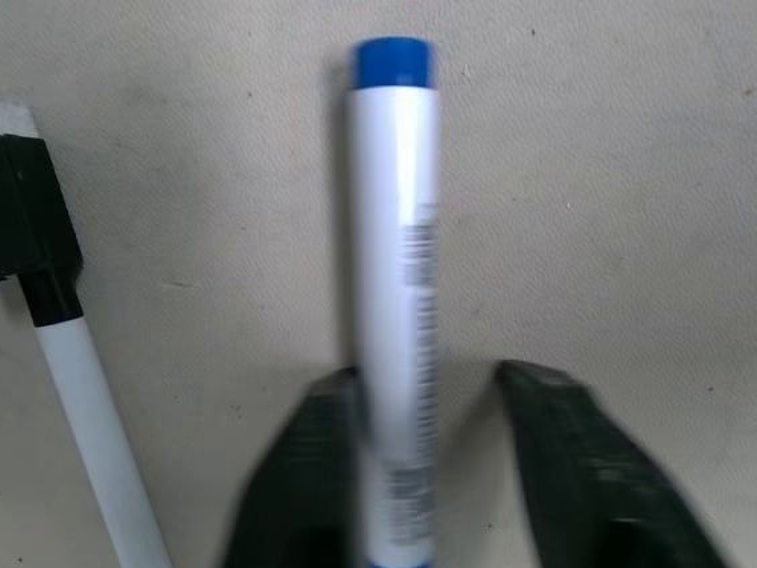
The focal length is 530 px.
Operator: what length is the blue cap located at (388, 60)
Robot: 1.2 centimetres
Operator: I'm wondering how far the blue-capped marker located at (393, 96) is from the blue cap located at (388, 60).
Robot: 0.6 centimetres
